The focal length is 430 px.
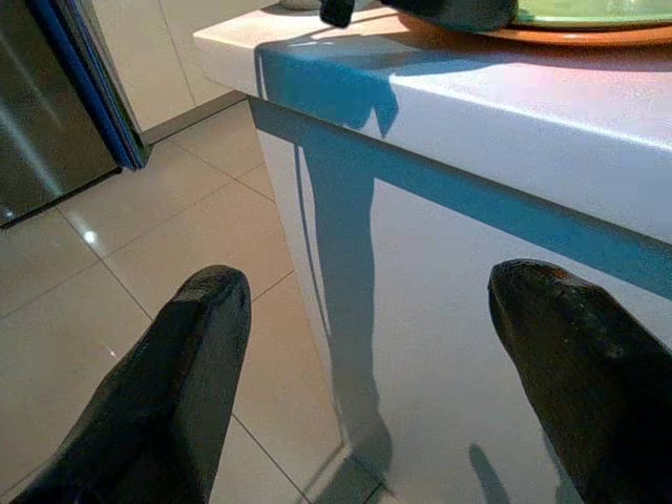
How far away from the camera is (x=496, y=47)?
0.708ft

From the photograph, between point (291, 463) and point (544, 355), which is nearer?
point (544, 355)

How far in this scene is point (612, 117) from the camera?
5.98 inches

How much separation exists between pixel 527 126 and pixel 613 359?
0.426ft

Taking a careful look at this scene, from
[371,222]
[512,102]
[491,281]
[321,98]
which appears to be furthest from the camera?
[371,222]

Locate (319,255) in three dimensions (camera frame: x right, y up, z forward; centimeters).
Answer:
(-1.0, -1.0, 41.5)

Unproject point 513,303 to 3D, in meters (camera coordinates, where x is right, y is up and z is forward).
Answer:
(0.040, -0.013, 0.091)

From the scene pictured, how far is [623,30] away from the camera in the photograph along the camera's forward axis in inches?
6.89

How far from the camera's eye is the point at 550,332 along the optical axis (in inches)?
3.02

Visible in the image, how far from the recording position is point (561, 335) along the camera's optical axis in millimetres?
73

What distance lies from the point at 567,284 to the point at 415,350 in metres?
0.304

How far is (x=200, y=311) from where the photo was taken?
7.6 centimetres

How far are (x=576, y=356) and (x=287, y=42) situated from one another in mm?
273

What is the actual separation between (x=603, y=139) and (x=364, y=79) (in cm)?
11.8

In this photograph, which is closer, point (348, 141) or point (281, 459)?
point (348, 141)

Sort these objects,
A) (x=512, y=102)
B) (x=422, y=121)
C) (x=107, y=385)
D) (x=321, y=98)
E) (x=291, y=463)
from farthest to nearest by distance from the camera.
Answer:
(x=291, y=463) > (x=321, y=98) > (x=422, y=121) > (x=512, y=102) > (x=107, y=385)

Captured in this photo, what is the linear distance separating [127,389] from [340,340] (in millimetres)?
450

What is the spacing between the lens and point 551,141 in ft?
0.536

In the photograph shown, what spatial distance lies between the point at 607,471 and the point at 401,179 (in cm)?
20.8

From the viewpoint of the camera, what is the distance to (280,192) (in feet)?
1.324

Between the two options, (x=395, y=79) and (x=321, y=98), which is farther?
(x=321, y=98)

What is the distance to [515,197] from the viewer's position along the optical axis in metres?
0.201

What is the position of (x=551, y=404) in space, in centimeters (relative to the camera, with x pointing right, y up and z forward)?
(4.2, -3.0, 7.8)
